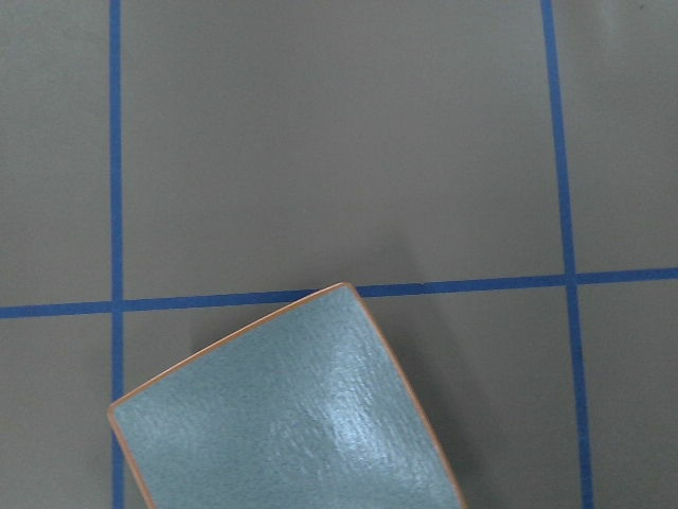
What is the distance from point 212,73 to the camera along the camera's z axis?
0.456 meters

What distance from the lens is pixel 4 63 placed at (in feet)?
1.491

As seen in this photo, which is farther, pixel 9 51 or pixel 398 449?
pixel 9 51

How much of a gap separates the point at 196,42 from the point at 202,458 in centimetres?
36.3

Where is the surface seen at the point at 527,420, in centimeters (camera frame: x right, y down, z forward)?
(16.6, 14.5, 43.5)

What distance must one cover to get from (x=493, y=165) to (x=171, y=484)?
1.242ft

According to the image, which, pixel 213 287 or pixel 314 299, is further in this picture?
pixel 213 287

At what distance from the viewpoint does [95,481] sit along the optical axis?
0.426m

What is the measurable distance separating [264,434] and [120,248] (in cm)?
21.1

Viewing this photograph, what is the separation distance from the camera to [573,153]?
1.489ft

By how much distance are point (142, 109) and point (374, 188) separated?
8.87 inches

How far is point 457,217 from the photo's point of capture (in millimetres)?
448

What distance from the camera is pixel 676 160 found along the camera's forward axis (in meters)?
0.454

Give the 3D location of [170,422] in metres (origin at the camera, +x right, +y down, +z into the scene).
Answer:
(-0.127, 0.125, 0.371)

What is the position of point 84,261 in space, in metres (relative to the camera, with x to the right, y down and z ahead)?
(-0.229, 0.004, 0.442)

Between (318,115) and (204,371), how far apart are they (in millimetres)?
246

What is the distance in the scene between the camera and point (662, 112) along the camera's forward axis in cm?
45.7

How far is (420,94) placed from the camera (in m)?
0.456

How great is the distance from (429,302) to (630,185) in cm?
21.6

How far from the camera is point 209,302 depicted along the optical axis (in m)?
0.439

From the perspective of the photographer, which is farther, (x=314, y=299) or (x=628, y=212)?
(x=628, y=212)
